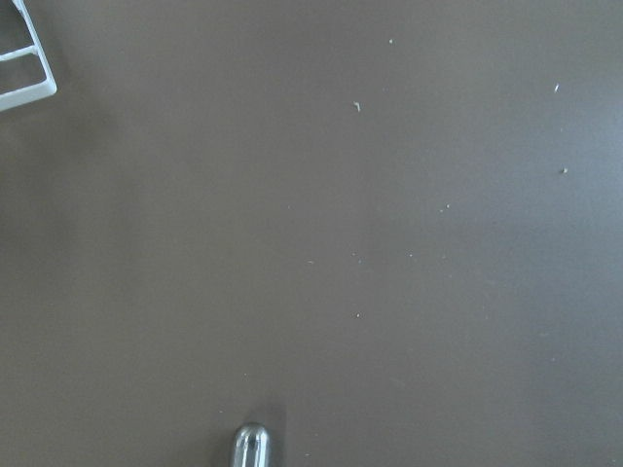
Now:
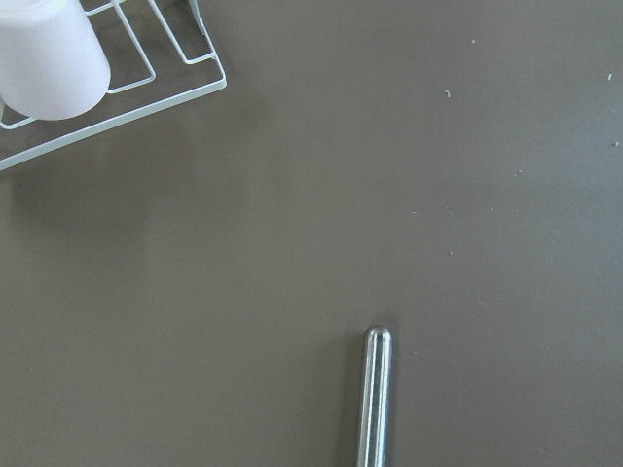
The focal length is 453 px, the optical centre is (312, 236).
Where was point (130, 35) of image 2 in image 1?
out of view
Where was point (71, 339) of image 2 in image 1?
out of view
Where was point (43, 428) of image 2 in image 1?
out of view
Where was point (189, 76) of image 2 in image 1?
[4, 78]
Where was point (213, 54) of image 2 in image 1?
[35, 48]
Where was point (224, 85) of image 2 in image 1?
[52, 90]
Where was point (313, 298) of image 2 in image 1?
[167, 382]
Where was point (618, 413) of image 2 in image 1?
out of view
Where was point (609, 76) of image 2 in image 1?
[556, 87]
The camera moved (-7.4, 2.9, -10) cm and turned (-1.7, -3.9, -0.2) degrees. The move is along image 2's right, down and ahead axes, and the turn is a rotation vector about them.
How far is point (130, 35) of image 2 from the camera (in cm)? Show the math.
Same point in image 1: out of view, so can't triangulate
Estimated depth ≈ 40.4 cm
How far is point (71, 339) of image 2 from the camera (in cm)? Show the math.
Same point in image 1: out of view, so can't triangulate
Estimated depth ≈ 36.8 cm
